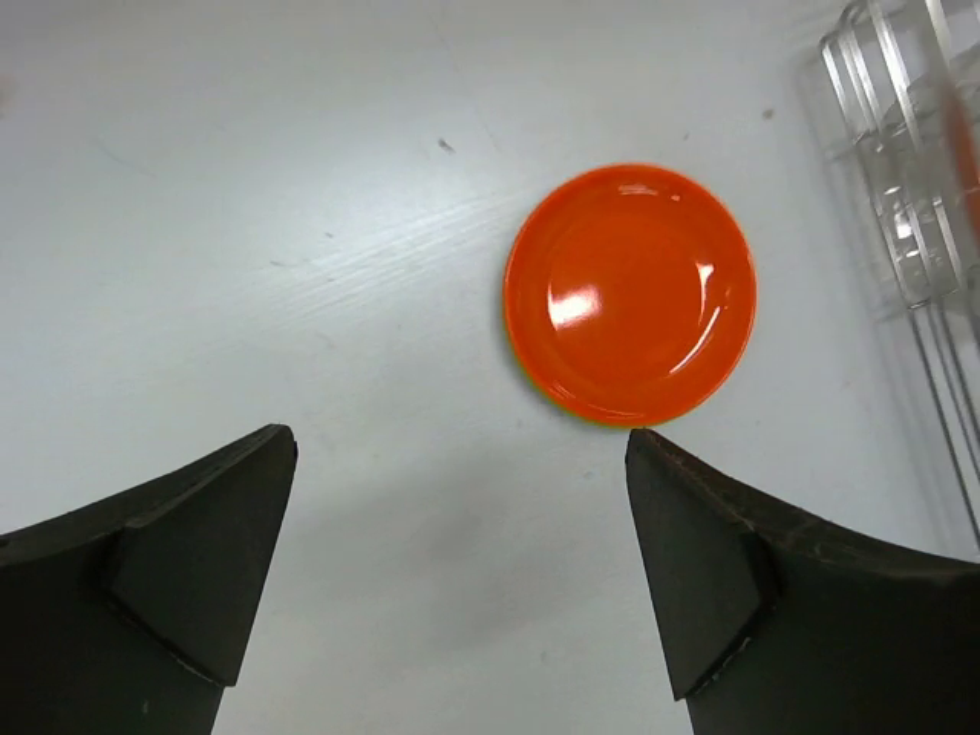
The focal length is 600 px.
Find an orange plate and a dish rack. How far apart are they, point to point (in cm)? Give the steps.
Orange plate: at (631, 279), depth: about 36.4 cm
Dish rack: at (899, 60), depth: about 35.7 cm
Gap in the image plane: about 20.7 cm
Depth gap = 36.4 - 35.7 = 0.7 cm
Straight-line distance = sqrt(gap in the image plane^2 + depth gap^2) = sqrt(20.7^2 + 0.7^2) = 20.7 cm
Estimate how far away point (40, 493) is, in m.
0.36
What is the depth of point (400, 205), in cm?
36.5
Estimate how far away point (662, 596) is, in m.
0.12
